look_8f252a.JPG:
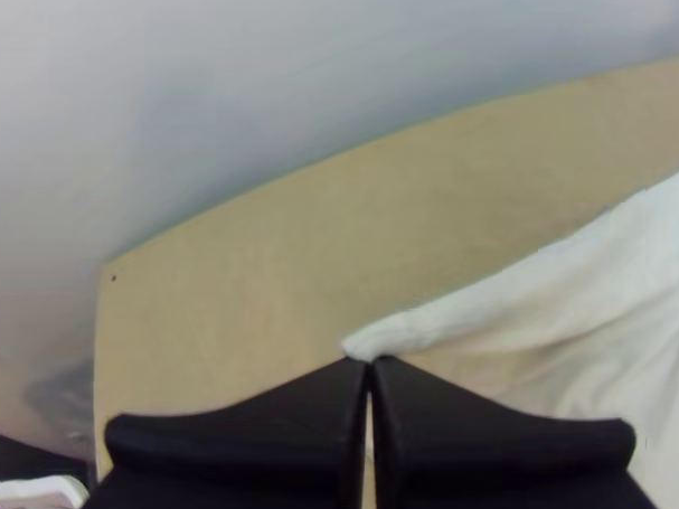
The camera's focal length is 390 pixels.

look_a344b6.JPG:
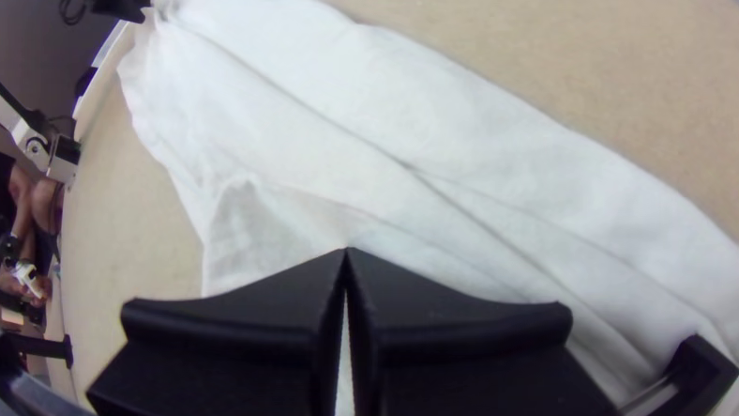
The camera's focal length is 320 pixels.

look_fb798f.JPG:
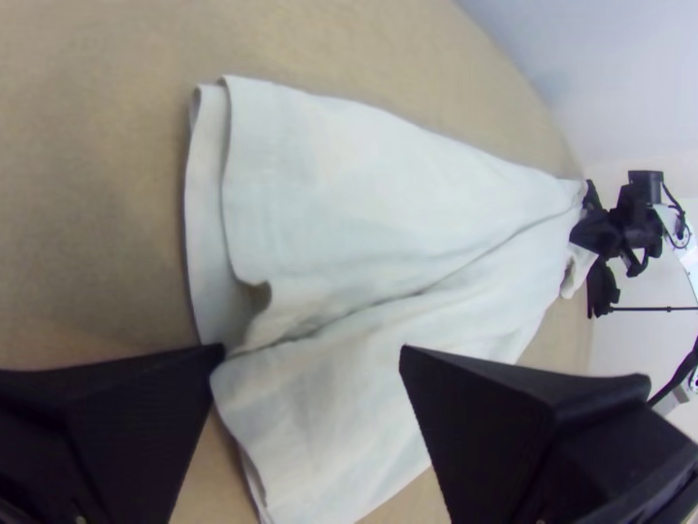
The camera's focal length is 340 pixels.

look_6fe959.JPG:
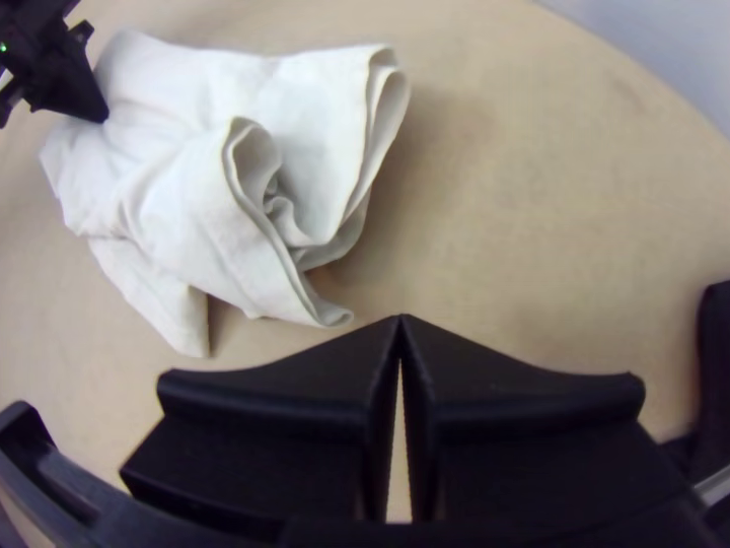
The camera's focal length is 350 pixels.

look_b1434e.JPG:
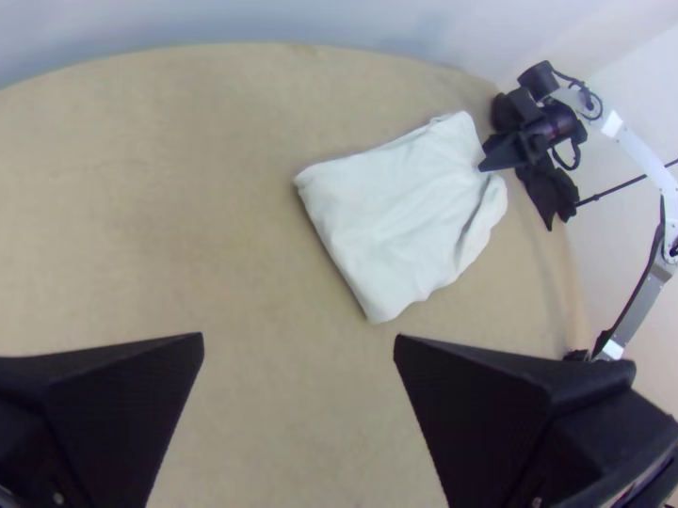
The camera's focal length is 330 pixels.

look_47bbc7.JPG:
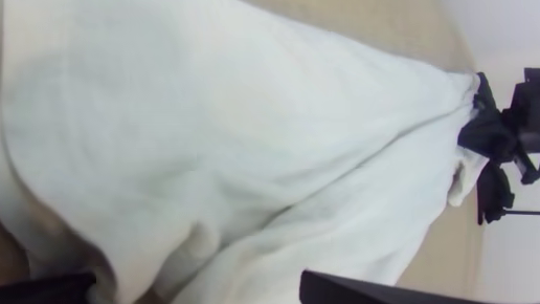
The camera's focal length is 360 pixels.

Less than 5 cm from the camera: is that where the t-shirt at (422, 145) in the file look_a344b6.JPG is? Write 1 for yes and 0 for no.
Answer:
0
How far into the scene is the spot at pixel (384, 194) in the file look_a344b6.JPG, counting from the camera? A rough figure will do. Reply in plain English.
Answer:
That's 12 cm.
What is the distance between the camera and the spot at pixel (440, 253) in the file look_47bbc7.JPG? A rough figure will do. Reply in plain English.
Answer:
The camera is 40 cm from the spot at pixel (440, 253) in the file look_47bbc7.JPG.
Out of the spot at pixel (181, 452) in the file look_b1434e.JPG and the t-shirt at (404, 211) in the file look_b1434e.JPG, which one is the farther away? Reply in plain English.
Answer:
The more distant is the t-shirt at (404, 211) in the file look_b1434e.JPG.
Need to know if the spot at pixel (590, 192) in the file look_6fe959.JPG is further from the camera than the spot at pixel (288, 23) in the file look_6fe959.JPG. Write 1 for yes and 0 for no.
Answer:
0
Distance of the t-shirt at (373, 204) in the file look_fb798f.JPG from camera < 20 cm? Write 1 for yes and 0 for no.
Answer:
1
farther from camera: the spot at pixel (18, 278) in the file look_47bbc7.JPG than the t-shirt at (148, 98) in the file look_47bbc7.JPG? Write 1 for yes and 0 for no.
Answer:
0
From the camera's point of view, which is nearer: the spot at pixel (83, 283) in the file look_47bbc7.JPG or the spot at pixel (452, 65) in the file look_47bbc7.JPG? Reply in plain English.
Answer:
It's the spot at pixel (83, 283) in the file look_47bbc7.JPG.
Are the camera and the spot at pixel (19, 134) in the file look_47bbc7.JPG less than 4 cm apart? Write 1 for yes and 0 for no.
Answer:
0
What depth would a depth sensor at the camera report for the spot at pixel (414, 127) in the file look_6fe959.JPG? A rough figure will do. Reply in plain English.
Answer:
Looks like 18 cm.
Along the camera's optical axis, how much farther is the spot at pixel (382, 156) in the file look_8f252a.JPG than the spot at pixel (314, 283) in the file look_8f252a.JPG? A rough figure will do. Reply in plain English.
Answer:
5 cm behind.
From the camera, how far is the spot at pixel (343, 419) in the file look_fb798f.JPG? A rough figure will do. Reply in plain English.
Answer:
Around 12 cm.
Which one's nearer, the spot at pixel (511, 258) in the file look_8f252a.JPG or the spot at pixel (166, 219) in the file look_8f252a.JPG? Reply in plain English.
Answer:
the spot at pixel (511, 258) in the file look_8f252a.JPG
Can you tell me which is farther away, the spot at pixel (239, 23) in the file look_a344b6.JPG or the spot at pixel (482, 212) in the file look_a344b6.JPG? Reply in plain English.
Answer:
That would be the spot at pixel (239, 23) in the file look_a344b6.JPG.
